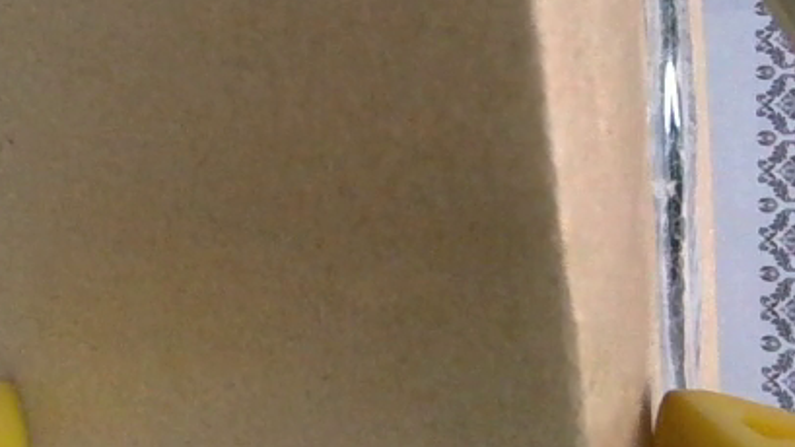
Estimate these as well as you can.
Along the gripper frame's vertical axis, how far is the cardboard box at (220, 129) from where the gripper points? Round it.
Up by 4 cm.
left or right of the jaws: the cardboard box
Left.
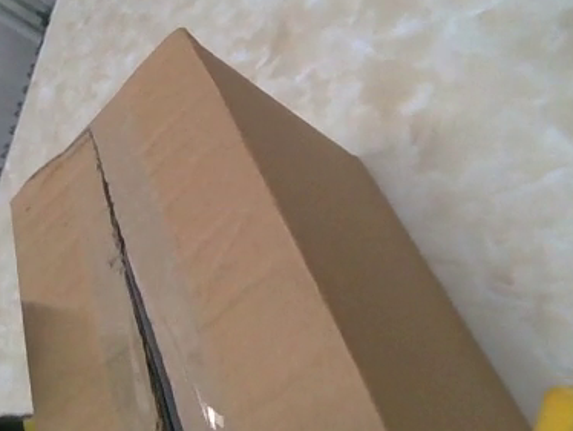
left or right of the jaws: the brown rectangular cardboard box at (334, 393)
Right.
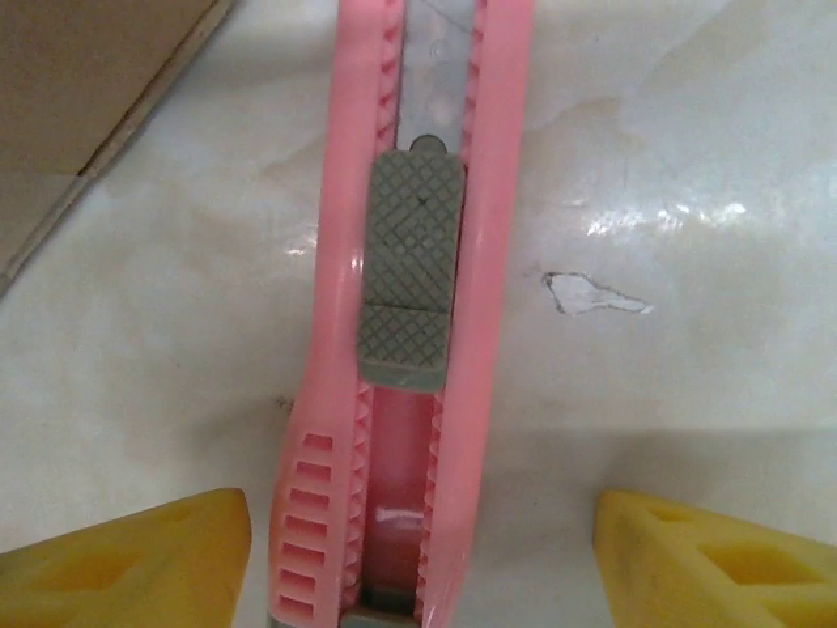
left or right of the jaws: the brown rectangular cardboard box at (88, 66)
Left.
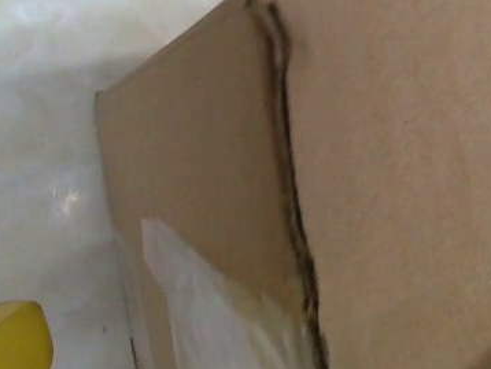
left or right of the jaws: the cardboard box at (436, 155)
Right.
